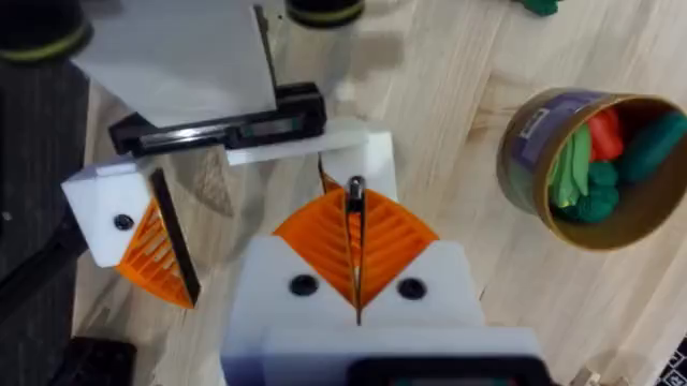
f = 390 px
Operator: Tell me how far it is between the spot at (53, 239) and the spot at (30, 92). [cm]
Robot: 114.2 centimetres
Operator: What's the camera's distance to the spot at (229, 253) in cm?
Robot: 41.9 centimetres
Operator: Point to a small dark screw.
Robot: (354, 191)
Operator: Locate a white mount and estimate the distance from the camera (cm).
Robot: (103, 209), 20.6 centimetres
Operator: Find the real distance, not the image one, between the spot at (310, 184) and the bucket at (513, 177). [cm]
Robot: 20.1 centimetres
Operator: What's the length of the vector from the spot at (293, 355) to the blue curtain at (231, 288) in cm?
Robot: Not in this picture
